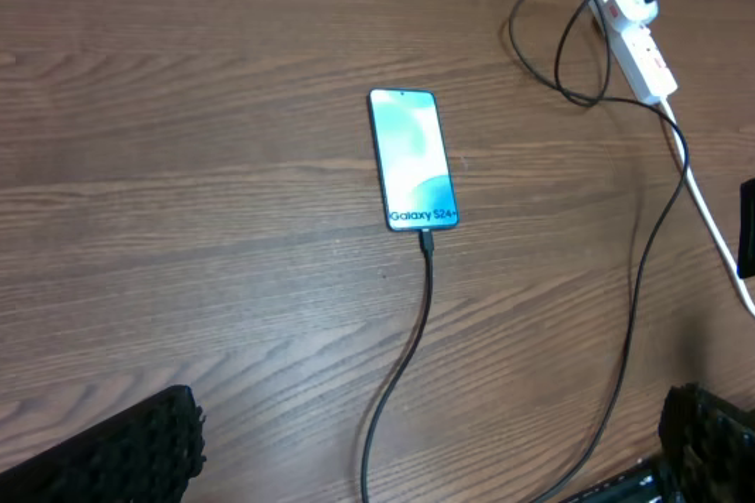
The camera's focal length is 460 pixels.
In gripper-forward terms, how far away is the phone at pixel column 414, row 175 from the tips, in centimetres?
38.5
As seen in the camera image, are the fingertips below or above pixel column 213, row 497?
above
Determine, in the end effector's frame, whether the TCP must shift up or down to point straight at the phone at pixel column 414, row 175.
down
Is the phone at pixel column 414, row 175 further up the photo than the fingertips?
yes
